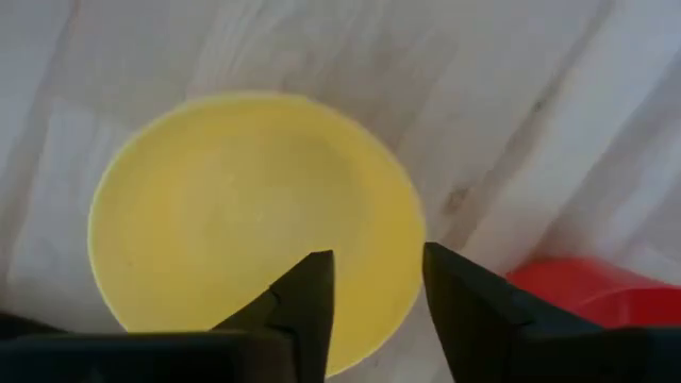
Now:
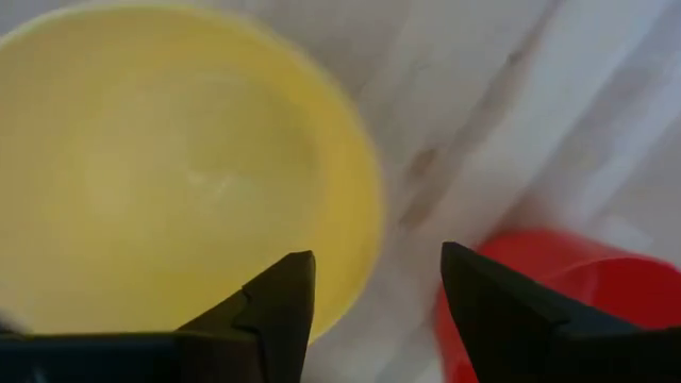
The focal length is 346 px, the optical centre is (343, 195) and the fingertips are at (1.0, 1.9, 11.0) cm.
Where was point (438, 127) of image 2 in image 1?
[470, 167]
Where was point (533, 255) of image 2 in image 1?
[565, 284]
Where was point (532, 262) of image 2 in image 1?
[564, 290]
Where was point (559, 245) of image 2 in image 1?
[589, 274]
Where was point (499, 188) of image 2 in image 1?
[530, 220]
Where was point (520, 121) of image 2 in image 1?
[547, 160]
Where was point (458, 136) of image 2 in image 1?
[488, 175]
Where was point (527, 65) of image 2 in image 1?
[550, 111]
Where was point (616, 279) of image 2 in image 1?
[648, 309]
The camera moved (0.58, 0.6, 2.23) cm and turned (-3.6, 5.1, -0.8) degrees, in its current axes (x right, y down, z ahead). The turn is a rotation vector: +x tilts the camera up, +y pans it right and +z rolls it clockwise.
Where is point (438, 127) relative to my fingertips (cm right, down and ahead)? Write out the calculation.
Match in image 1: (470, 167)
Lens distortion: small
Corrected for the turn = (470, 167) rotated by (3.6, -5.1, 0.8) degrees = (437, 148)
Shift in y = 148 - 127 = 21 px
Pixels from centre = 148 - 195 = -47 px
Depth = (focal length · move down - pixels from centre · move ahead) / shift = (346 · 0.6 - (-47) · 2.23) / 21 = (207.6 - (-104.81)) / 21 = 312.41 / 21 = 14.9 cm
Right of the camera = (x - centre x) · depth / focal length = (438 - 343) · 14.9 / 346 = 4.1 cm
Down from the camera = (y - centre y) · depth / focal length = (127 - 195) · 14.9 / 346 = -2.9 cm
From the fingertips = (right, down, depth) - fingertips = (4.1, -2.9, 14.9) - (1.0, 1.9, 11.0) = (3.1, -4.8, 3.9) cm
Between the fingers? no
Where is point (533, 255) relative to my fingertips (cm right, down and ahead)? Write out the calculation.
Match in image 1: (565, 284)
Lens distortion: small, but the parallax is too slight for a reliable depth
Estimated depth ≈ 14.9 cm
Right of the camera = (x - centre x) · depth / focal length = (533 - 343) · 14.9 / 346 = 8.2 cm
Down from the camera = (y - centre y) · depth / focal length = (255 - 195) · 14.9 / 346 = 2.6 cm
From the fingertips = (right, down, depth) - fingertips = (8.2, 2.6, 14.9) - (1.0, 1.9, 11.0) = (7.2, 0.7, 3.9) cm
Between the fingers? no
